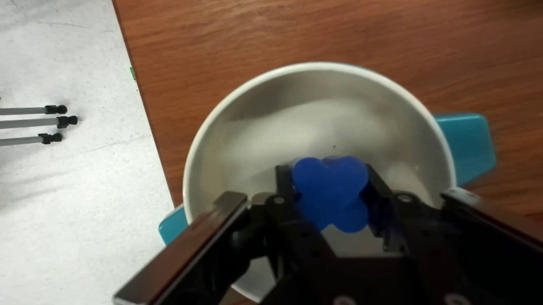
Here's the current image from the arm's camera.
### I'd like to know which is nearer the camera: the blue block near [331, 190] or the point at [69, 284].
The blue block near [331, 190]

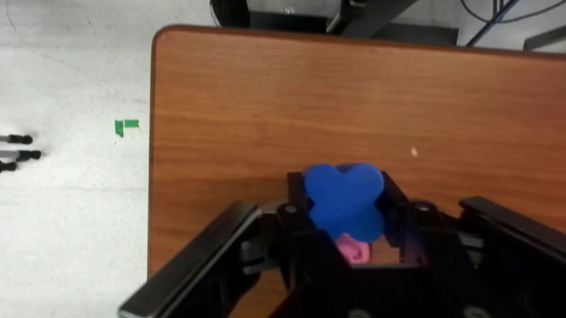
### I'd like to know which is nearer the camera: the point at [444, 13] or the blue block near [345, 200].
The blue block near [345, 200]

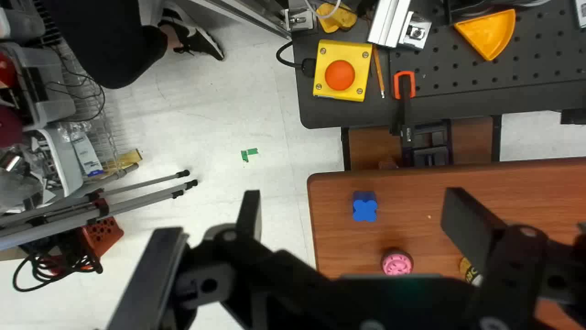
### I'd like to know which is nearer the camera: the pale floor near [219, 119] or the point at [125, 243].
The pale floor near [219, 119]

